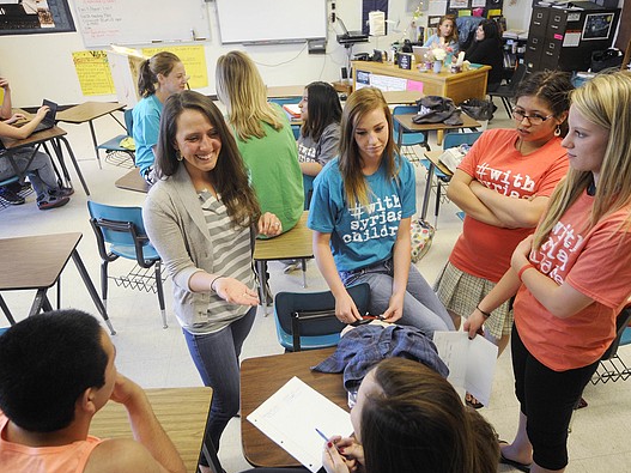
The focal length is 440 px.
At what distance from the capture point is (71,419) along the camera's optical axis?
34.7 inches

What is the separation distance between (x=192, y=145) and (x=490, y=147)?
3.89 feet

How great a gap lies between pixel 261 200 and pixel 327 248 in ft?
2.09

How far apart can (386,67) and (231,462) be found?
531 cm

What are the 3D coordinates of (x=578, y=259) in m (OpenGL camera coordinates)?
(0.71, -0.06, -1.18)

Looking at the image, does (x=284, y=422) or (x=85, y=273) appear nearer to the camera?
(x=284, y=422)

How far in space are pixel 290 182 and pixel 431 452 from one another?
171cm

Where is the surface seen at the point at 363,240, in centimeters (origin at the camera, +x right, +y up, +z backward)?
(20, -2, -187)

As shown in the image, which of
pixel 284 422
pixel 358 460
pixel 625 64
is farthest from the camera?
pixel 625 64

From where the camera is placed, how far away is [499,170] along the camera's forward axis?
1752 mm

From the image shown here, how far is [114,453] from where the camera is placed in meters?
0.91

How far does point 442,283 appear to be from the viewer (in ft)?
6.88

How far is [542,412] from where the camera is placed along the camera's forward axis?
1.41m

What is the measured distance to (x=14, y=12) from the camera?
6.51 meters

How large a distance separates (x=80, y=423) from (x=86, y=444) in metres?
0.04

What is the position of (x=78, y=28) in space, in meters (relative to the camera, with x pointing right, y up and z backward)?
(-3.55, 3.12, -6.71)

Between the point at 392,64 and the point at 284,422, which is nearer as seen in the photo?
the point at 284,422

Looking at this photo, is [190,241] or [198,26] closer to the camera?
[190,241]

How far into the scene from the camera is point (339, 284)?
1.73 meters

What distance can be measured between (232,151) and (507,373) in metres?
1.91

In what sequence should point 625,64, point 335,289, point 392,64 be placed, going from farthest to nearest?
1. point 392,64
2. point 625,64
3. point 335,289

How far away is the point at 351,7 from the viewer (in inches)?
280

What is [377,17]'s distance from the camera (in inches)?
232
